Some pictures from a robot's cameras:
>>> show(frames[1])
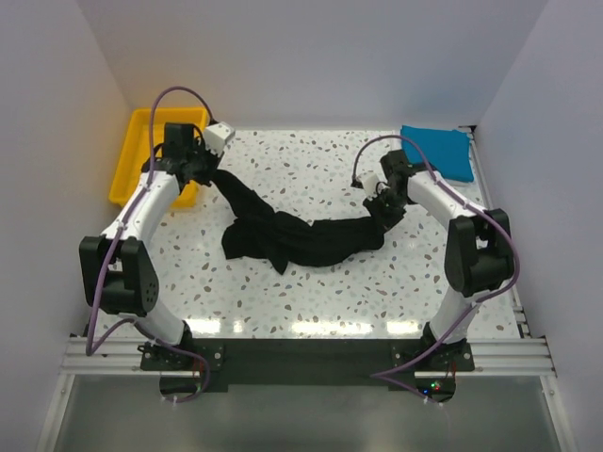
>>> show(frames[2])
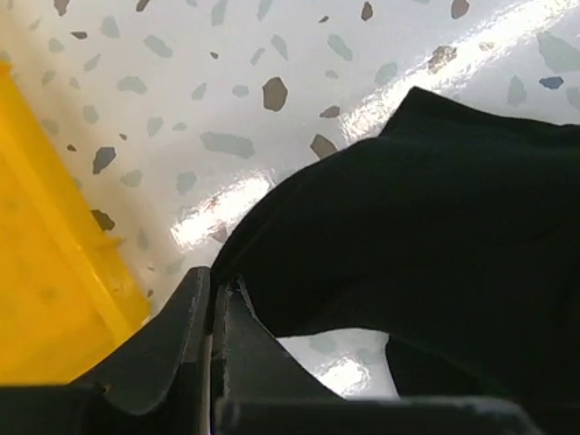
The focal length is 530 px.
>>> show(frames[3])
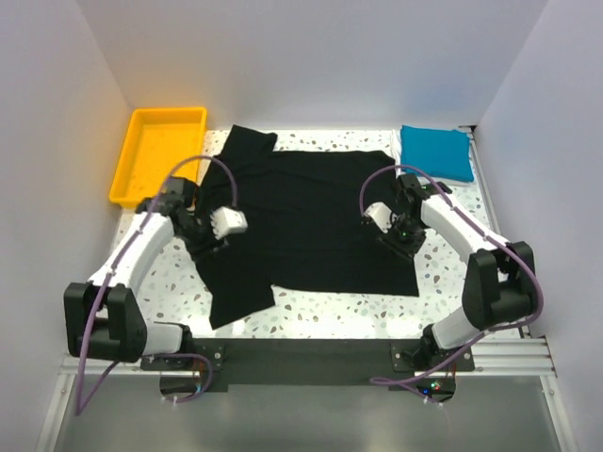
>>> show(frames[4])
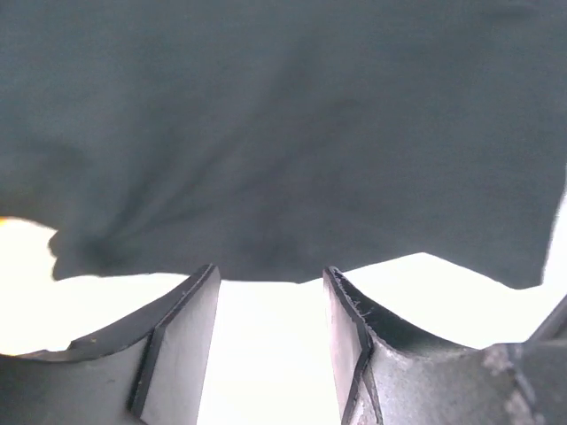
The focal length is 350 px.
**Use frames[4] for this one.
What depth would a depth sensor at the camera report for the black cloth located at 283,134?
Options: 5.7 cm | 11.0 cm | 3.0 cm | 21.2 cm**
21.2 cm

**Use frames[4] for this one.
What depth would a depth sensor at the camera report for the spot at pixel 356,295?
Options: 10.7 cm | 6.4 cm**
10.7 cm

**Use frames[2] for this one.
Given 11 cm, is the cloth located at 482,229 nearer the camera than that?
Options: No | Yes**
No

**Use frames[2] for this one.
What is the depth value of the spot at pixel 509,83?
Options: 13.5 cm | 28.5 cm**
28.5 cm

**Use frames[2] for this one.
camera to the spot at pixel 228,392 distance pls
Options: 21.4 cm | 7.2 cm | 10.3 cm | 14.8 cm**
7.2 cm

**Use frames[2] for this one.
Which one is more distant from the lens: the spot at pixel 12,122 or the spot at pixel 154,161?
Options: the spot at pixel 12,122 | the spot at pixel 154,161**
the spot at pixel 154,161

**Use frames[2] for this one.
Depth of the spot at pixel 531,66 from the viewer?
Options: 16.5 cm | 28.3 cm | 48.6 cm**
28.3 cm

